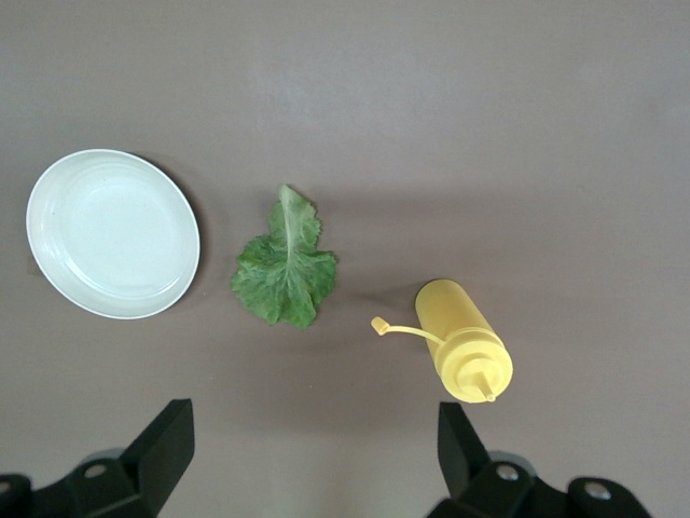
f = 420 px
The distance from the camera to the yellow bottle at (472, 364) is 34.8 cm.
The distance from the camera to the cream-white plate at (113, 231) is 49.3 cm.
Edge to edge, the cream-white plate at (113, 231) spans 20.0 cm.
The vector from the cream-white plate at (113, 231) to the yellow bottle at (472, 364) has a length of 42.7 cm.
